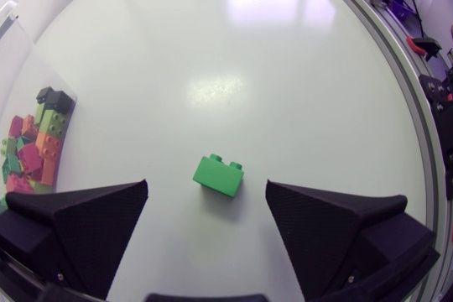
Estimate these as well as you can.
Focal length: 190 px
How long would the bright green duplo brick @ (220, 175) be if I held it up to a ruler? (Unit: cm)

3.2 cm

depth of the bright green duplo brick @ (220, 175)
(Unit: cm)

13.0 cm

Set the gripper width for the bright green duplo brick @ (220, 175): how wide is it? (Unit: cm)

2.0 cm

